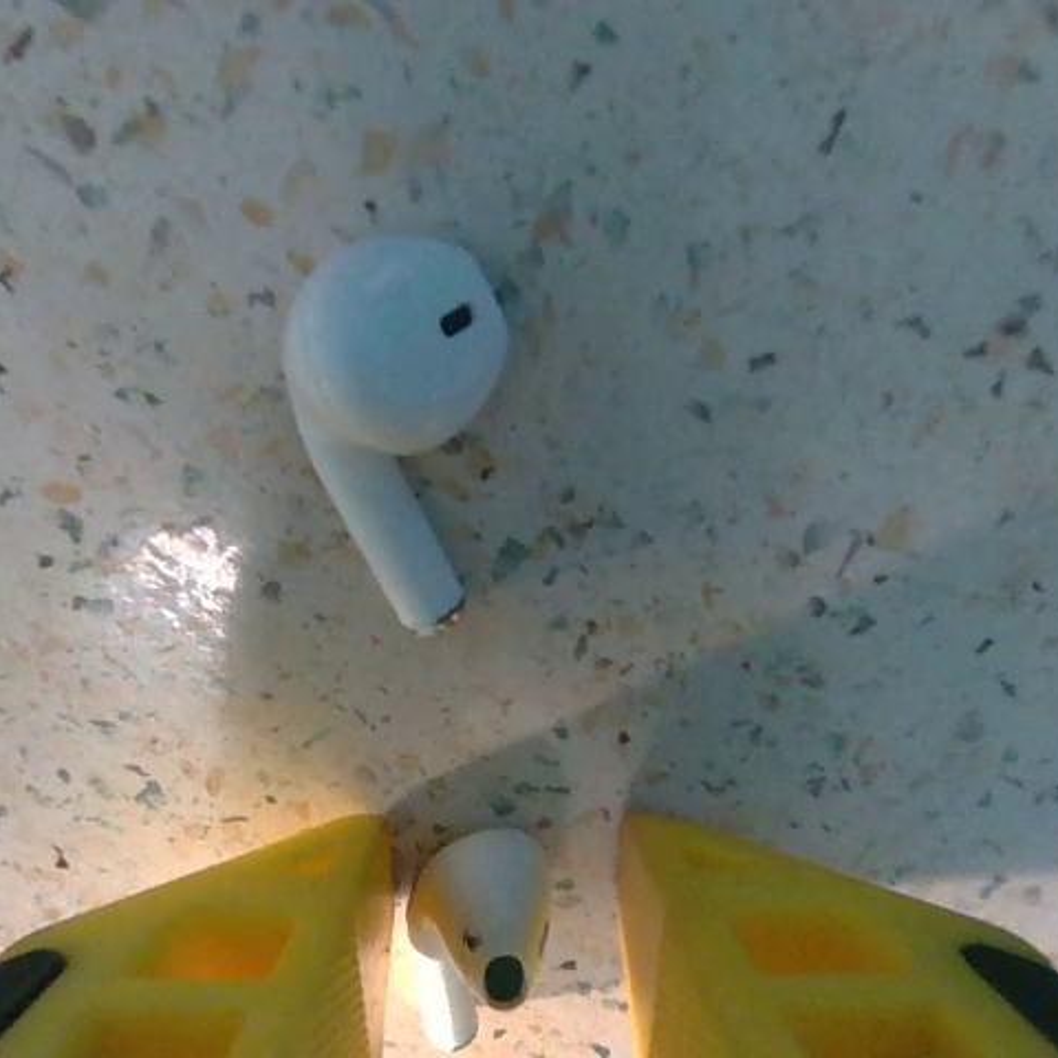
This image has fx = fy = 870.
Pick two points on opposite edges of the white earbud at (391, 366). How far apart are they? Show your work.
Physical span ≈ 2.6 cm
Edge pixels: (361, 547), (413, 238)
Apparent span = √((413 − 361)² + (547 − 238)²) = 313 px
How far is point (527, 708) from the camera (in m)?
0.085
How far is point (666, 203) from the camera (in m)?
0.066
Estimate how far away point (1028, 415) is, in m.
0.072
